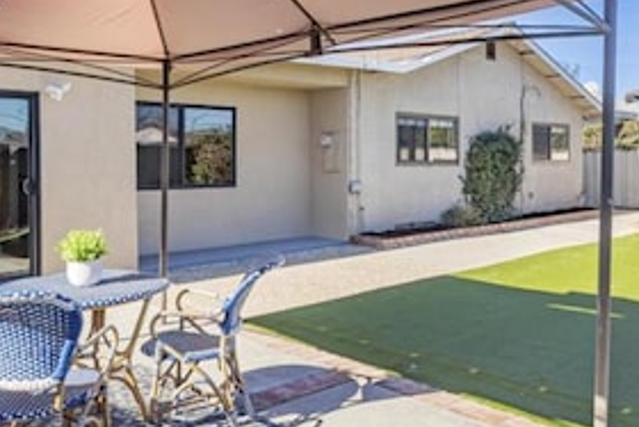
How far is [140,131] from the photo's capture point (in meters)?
11.4

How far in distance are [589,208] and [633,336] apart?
1363 centimetres

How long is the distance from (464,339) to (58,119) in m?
5.56

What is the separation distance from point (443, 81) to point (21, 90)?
887 centimetres

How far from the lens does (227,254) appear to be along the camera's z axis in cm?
1146

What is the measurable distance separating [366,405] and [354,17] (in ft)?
9.62

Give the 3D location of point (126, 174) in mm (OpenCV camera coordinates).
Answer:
(-2519, -531, 9424)

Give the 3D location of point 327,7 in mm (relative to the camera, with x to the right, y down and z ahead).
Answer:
(68, -1610, 5418)

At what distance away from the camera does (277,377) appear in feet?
18.0

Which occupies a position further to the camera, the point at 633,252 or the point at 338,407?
the point at 633,252

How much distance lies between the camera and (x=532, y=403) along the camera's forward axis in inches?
195

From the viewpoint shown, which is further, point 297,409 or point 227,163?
point 227,163

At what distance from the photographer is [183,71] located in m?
9.41

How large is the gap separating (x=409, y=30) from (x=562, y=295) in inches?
178

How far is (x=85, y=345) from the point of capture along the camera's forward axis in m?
4.66

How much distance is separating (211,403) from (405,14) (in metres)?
3.11

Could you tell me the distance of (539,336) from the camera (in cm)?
668

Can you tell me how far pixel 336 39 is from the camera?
599cm

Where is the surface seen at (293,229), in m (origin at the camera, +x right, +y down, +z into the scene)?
(-0.47, 0.28, 13.45)

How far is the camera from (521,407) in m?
4.86

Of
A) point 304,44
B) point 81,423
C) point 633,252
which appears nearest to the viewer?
point 81,423

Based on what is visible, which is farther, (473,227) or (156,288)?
(473,227)

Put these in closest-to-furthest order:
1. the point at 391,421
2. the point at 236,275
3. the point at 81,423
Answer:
the point at 81,423, the point at 391,421, the point at 236,275
